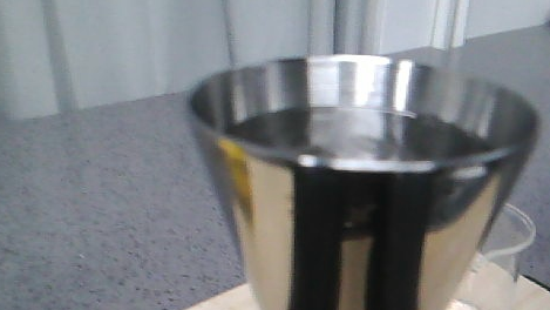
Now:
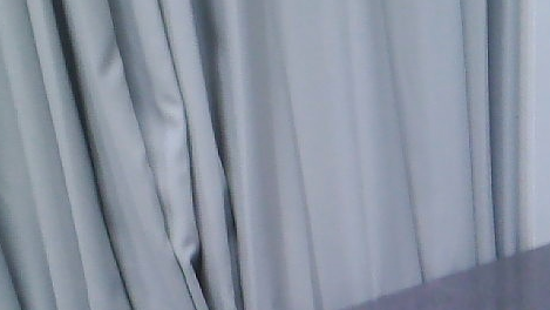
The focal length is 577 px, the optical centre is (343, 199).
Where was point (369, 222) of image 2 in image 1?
out of view
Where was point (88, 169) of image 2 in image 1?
out of view
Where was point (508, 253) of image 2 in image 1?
hidden
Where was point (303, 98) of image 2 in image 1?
out of view
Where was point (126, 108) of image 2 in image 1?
out of view
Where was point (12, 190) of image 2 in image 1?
out of view
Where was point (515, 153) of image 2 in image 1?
out of view
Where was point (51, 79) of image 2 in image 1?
out of view
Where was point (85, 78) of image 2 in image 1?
out of view
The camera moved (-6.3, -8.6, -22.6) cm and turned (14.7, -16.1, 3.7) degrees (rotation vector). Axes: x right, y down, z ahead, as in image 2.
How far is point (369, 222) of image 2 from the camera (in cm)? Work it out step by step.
Match in image 1: out of view, so can't triangulate
Estimated depth ~ 83.0 cm
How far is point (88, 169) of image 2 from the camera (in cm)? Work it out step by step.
Match in image 1: out of view, so can't triangulate
Estimated depth ~ 62.2 cm
